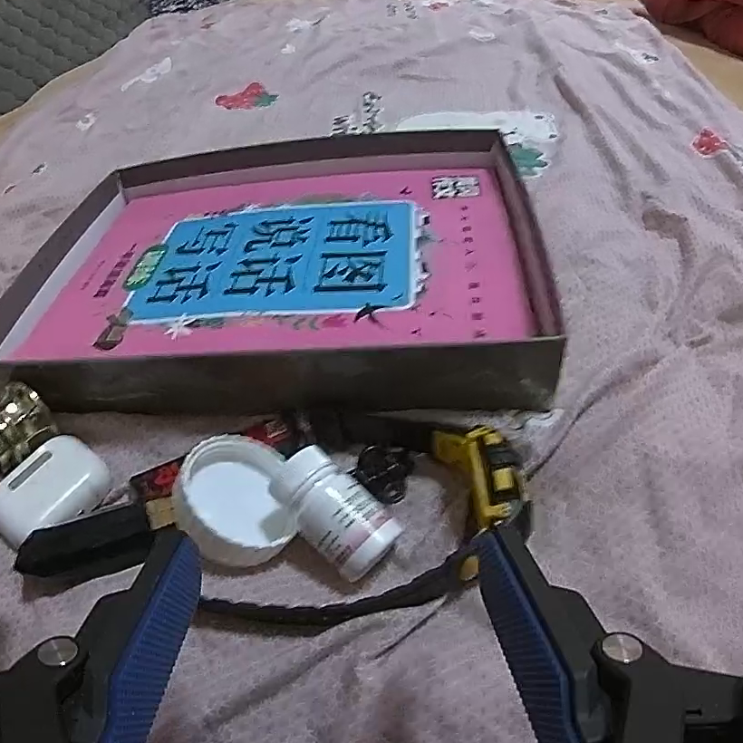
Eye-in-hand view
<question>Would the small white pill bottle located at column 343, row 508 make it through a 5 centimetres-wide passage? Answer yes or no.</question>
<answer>yes</answer>
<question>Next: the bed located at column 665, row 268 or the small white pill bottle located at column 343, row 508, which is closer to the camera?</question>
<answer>The closer one is the small white pill bottle.</answer>
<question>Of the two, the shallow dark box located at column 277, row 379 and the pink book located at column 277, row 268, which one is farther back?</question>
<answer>The pink book is further.</answer>
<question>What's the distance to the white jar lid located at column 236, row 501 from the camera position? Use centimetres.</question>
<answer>That's 19.7 centimetres.</answer>
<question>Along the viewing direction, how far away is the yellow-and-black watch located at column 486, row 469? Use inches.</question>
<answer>Maybe 7.1 inches.</answer>
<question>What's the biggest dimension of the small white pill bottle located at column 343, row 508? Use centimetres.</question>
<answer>My estimate is 4.9 centimetres.</answer>
